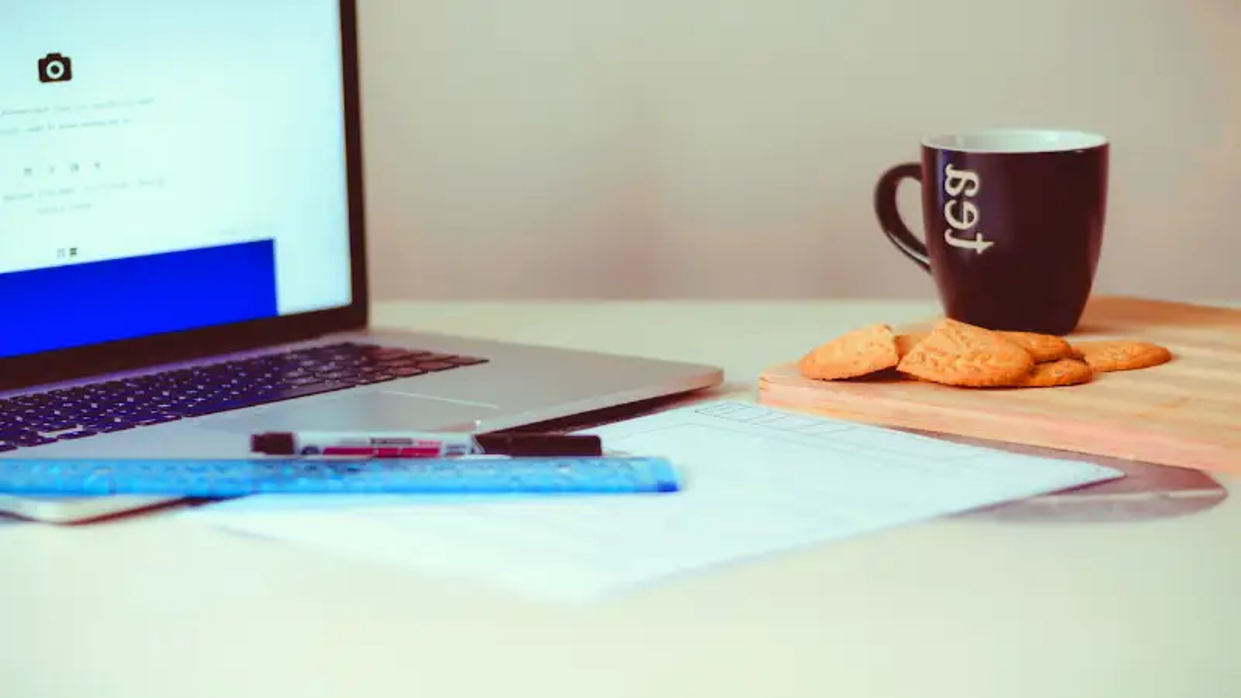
How wide must the gripper open to fit around the dark brown mug @ column 1005, row 225? A rough figure will do.
Answer:
about 112 mm
What is the real-world size of the cookie @ column 967, row 357 at its longest? A rough figure will do.
Answer:
about 58 mm
Tell me the distance from the camera to the cookie @ column 967, row 357. A rough figure will do.
Answer:
about 1213 mm
